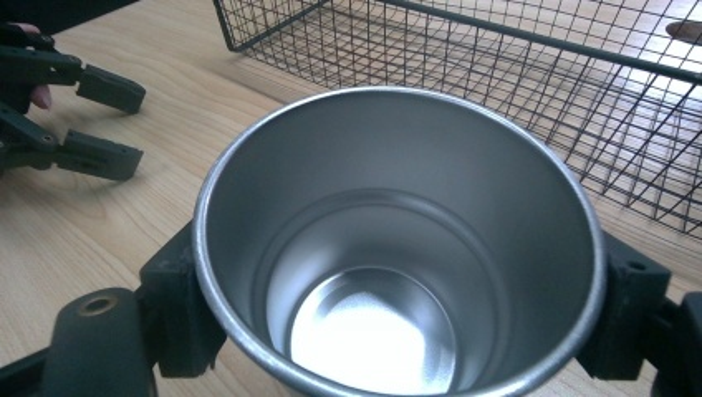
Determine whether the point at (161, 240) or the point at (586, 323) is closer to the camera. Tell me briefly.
The point at (586, 323).
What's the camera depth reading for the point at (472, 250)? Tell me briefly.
Its depth is about 10.4 centimetres.
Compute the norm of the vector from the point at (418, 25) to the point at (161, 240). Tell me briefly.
Close to 29.8 centimetres.
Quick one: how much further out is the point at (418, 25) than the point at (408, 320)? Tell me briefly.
My estimate is 23.4 centimetres.
